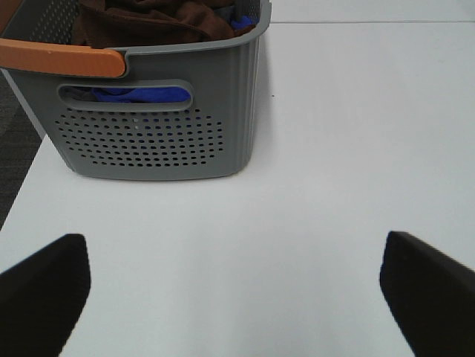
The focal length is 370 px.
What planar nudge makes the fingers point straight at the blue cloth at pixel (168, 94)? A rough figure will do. Left 59 millimeters / up 10 millimeters
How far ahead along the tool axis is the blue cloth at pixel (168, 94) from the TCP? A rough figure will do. 242 millimeters
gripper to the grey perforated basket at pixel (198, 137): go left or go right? Left
